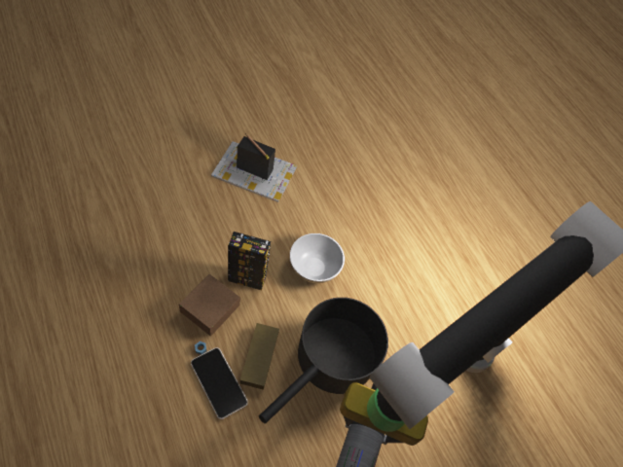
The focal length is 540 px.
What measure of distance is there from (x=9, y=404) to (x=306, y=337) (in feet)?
2.200

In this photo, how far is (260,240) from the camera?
1.260 metres

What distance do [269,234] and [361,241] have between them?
259mm

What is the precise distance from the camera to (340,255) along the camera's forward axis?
4.682 ft

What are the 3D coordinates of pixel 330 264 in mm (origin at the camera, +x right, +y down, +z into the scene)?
(51, 82, 1449)

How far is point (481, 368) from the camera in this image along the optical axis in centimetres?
132.2

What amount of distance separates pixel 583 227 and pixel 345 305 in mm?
661

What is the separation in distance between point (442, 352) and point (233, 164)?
1.039 m

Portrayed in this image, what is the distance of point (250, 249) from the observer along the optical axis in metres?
1.244

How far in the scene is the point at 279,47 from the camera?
1.909m

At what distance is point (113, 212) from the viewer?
57.35 inches

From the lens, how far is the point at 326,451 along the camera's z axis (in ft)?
3.939

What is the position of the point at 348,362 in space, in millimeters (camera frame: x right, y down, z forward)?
(91, 314, 1315)

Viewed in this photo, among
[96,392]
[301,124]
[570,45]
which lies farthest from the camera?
[570,45]

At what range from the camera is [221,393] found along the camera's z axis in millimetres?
1230

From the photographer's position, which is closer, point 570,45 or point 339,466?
point 339,466

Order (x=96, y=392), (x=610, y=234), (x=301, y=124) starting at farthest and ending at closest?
(x=301, y=124) → (x=96, y=392) → (x=610, y=234)

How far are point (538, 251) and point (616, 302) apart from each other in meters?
0.247

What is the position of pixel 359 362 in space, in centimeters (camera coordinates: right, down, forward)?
(11.8, 31.5, 131.8)

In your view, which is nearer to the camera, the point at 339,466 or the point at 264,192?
the point at 339,466

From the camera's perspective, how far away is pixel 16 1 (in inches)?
72.96

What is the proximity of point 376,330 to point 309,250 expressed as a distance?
0.961 feet
